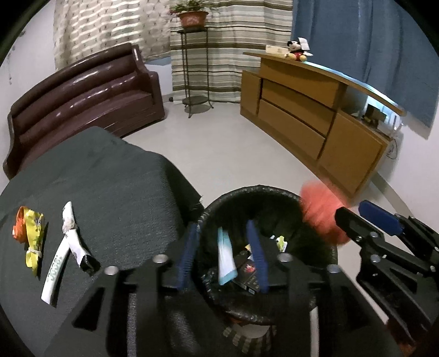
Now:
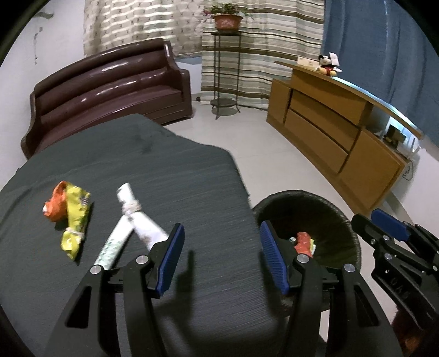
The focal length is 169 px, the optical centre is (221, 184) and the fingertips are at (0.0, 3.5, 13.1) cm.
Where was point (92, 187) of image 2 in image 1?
[48, 207]
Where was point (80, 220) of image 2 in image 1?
[36, 240]
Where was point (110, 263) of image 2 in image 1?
[55, 277]
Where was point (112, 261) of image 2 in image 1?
[57, 275]
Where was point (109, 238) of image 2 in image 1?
[55, 254]
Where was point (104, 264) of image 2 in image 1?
[51, 278]
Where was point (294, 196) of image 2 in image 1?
[252, 192]
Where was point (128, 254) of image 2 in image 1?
[69, 268]
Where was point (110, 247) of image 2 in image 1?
[55, 263]
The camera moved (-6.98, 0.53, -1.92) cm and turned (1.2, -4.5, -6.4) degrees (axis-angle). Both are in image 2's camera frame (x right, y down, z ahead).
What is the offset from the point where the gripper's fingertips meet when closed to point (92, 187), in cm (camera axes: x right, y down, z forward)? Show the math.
In image 1: (48, 207)
Lens distortion: too large to triangulate
Depth ≈ 19.1 cm
Right of the camera ≈ -18.6 cm
Down from the camera ≈ 0.4 cm
Offset = (right, down, depth) - fingertips = (-18.6, 0.4, 19.1) - (0.0, 3.5, 13.1) = (-18.6, -3.1, 6.0) cm
Between the fingers? no
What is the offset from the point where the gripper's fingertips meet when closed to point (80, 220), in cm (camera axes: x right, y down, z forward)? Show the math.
In image 1: (36, 240)
Lens distortion: too large to triangulate
Depth ≈ 13.9 cm
Right of the camera ≈ -16.2 cm
Down from the camera ≈ 4.1 cm
Offset = (right, down, depth) - fingertips = (-16.2, 4.1, 13.9) - (0.0, 3.5, 13.1) = (-16.2, 0.6, 0.8) cm
Between the fingers? no
